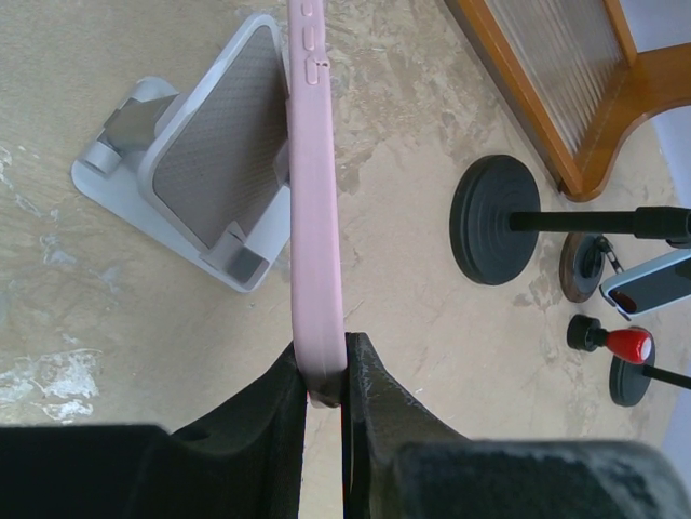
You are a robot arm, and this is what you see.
Say whether the surface at (191, 376) is located less than 60cm from the camera that shot this. (Y/N)
Answer: Y
Say whether the surface at (628, 406) is located less than 200cm from the camera that shot this. (Y/N)
Answer: Y
Say whether the surface at (662, 184) is located less than 45cm from the camera that shot this. (Y/N)
Answer: N
Say whether the surface at (50, 70) is located less than 38cm from the camera that shot this. (Y/N)
Answer: Y
Say whether the surface at (235, 209) is located less than 8.7cm from the camera that shot this. (Y/N)
Answer: N
Say whether the surface at (129, 65) is located less than 50cm from the camera that shot this. (Y/N)
Answer: Y
How far from the camera would you say the surface at (43, 66) is? Use cm.
Answer: 20
